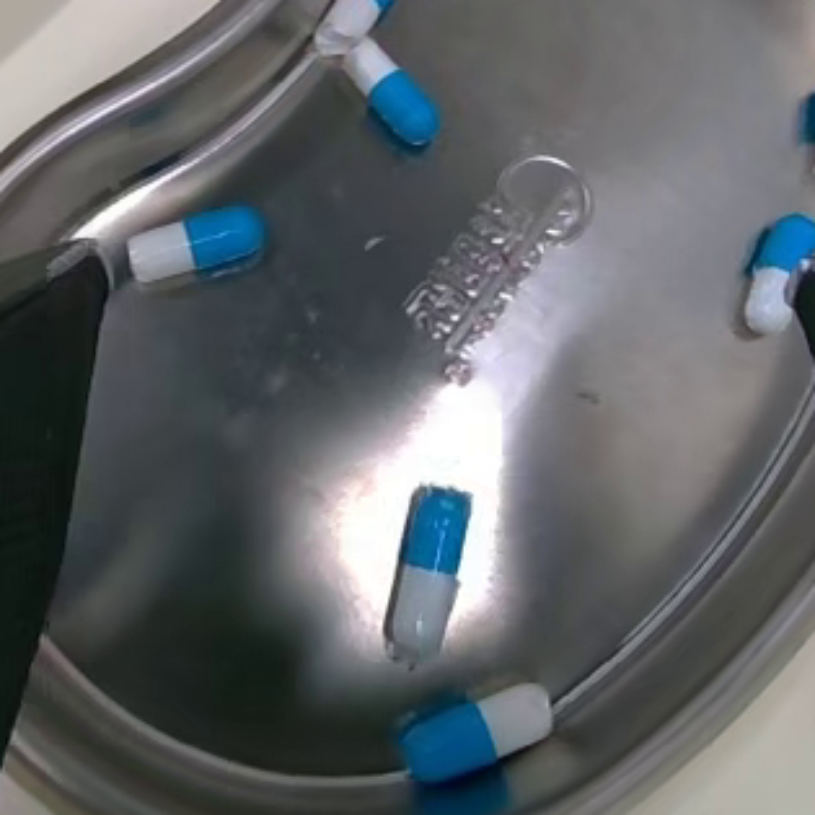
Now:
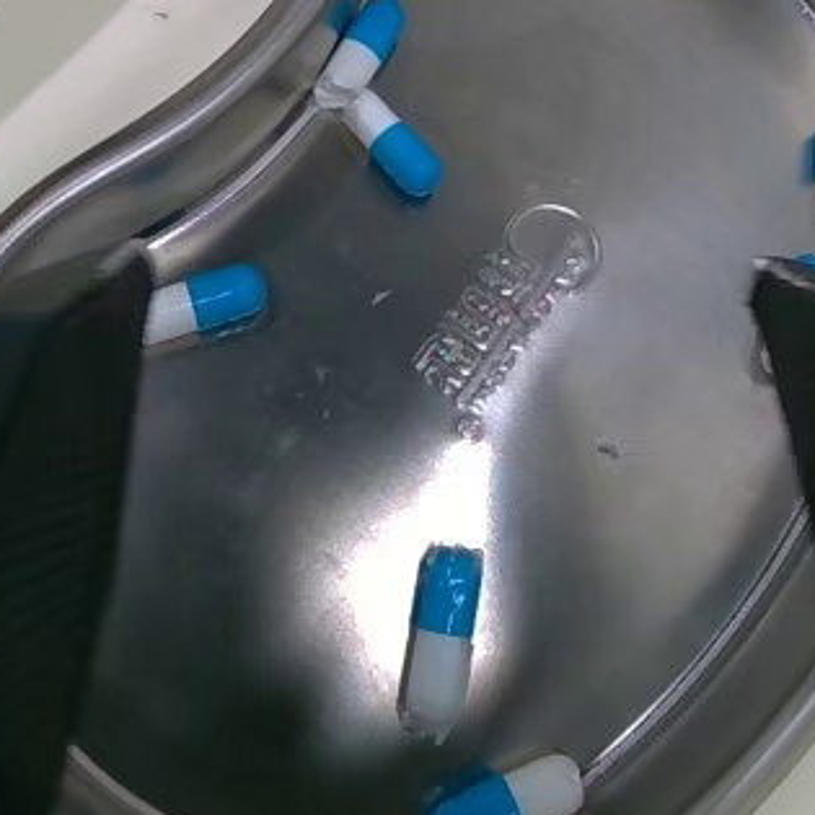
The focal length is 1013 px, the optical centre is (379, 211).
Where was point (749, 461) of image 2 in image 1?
[730, 413]
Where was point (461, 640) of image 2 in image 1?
[447, 576]
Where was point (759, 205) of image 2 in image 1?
[751, 163]
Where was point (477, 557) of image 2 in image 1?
[465, 499]
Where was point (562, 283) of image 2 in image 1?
[553, 234]
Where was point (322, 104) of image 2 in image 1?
[322, 51]
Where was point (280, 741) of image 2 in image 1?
[265, 664]
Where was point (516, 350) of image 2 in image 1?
[505, 298]
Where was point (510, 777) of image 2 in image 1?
[483, 704]
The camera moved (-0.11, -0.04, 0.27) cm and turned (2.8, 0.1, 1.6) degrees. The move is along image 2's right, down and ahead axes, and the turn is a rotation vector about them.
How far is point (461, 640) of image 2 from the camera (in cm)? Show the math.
Same point in image 1: (447, 576)
Lens distortion: small
With the camera's turn undone = (447, 576) rotated by (-2.8, -0.1, -1.6) degrees = (458, 631)
Shift in y = 631 - 640 = -9 px, too small to triangulate
Estimated depth ≈ 13.8 cm
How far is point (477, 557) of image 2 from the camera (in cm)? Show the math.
Same point in image 1: (465, 499)
Lens distortion: small
With the camera's turn undone = (465, 499) rotated by (-2.8, -0.1, -1.6) degrees = (473, 551)
Shift in y = 551 - 557 = -6 px, too small to triangulate
Estimated depth ≈ 14.4 cm
